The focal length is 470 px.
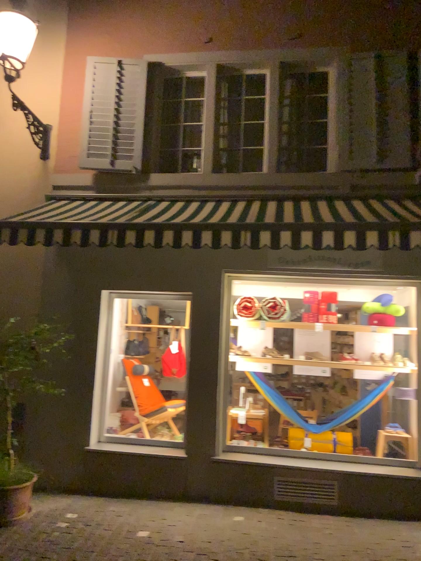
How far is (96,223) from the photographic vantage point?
4.19 m

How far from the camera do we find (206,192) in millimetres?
4855

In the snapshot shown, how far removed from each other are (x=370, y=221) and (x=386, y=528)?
9.29 feet

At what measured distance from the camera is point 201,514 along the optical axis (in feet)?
14.6

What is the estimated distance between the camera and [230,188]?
4.98 meters

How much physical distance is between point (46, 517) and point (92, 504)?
46cm

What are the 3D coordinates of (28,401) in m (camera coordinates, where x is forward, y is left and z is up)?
(4.62, 1.80, -1.26)

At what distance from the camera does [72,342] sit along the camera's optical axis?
16.2ft

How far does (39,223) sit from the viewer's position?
167 inches

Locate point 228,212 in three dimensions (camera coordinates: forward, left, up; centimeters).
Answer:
(428, -17, 57)

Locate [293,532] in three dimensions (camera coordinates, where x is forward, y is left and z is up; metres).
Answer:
(4.03, -0.73, -2.23)

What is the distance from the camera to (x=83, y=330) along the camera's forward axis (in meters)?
4.98

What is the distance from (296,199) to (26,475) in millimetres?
3604

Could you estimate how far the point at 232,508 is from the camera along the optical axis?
15.5ft

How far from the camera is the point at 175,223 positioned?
416 centimetres
